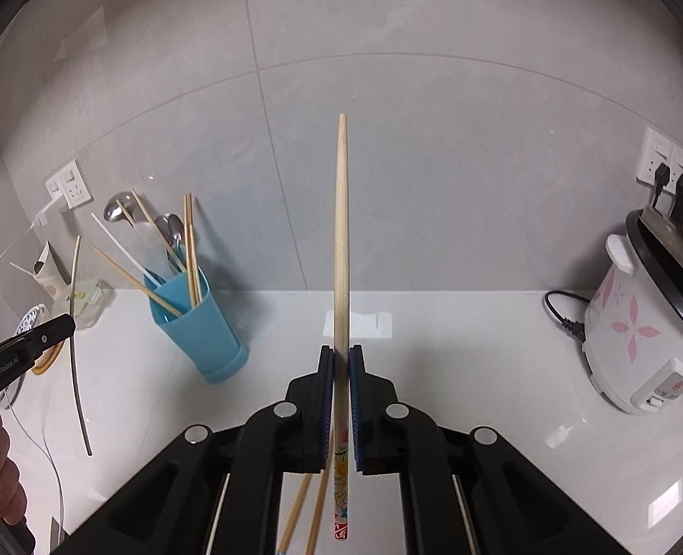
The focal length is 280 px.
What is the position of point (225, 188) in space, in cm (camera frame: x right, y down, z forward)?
(-15.7, -12.1, 34.7)

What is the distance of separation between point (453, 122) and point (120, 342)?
0.65m

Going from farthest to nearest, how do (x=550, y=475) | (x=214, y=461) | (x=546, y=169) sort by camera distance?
(x=546, y=169) → (x=550, y=475) → (x=214, y=461)

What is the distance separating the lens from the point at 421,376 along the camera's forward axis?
337mm

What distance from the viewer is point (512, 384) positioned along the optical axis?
0.30 meters

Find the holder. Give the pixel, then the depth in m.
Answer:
(197,335), 0.298 m

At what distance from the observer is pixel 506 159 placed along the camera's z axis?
0.901ft

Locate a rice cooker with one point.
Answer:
(641, 326)

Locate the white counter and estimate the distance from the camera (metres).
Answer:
(451, 354), 0.353 metres

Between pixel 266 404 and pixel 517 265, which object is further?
pixel 517 265

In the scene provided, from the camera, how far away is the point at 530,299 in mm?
399

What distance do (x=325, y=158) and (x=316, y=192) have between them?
0.158 ft

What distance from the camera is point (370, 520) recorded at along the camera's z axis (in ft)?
0.70

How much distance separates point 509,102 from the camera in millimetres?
227

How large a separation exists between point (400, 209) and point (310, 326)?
21.1cm

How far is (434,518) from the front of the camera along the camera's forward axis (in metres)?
0.04

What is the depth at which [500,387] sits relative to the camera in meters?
0.30

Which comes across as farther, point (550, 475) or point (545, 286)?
point (545, 286)

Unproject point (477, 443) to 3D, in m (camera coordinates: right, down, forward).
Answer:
(0.037, 0.045, 0.061)

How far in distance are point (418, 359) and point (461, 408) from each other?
0.09 meters
